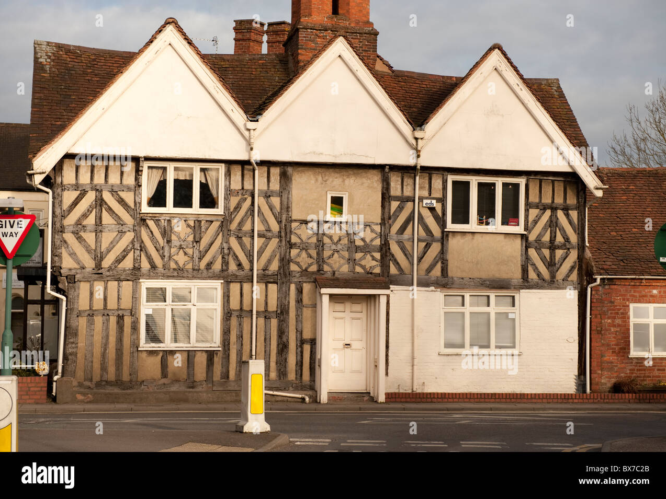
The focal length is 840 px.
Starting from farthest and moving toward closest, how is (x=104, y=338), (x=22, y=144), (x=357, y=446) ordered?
(x=22, y=144) → (x=104, y=338) → (x=357, y=446)

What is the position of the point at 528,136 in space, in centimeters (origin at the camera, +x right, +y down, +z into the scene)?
(502, -291, 2161)

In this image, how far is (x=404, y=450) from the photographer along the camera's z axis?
39.4 feet

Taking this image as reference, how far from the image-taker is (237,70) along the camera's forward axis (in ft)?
75.0

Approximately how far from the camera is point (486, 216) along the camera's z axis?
71.5 ft

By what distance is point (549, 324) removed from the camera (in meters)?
21.8

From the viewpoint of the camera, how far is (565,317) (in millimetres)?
21889

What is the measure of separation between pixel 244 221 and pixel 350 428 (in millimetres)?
7268

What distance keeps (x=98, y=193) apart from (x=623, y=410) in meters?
13.5

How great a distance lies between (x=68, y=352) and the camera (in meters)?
19.7

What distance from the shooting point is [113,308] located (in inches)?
788

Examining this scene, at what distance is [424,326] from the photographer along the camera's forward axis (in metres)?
21.2

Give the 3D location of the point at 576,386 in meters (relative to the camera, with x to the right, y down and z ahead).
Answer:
(6.33, 3.56, 21.86)

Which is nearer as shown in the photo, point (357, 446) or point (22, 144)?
point (357, 446)

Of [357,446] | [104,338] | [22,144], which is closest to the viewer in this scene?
[357,446]

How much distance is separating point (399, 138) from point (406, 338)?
5017mm

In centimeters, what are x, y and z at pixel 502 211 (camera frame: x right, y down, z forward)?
(439, -99, 2182)

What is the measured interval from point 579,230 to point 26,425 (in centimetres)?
1441

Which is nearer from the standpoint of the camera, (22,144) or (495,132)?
(495,132)

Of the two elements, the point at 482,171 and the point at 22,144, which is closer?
the point at 482,171

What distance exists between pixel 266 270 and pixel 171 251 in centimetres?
231

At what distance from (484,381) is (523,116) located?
22.6 feet

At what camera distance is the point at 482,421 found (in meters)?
16.2
